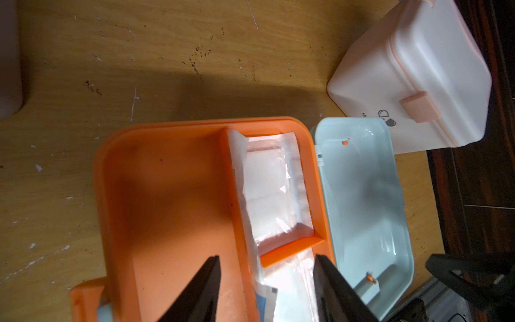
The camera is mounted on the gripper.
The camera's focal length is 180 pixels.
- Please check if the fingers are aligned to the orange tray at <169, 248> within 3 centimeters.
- no
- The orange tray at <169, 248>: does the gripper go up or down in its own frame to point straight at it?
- down
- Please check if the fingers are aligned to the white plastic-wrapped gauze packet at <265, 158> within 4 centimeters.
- yes
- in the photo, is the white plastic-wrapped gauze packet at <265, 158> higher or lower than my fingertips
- higher
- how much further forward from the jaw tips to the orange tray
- 3.0 centimeters
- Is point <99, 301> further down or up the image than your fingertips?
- down
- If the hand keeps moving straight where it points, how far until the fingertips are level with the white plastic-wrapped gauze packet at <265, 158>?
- 8.9 centimeters
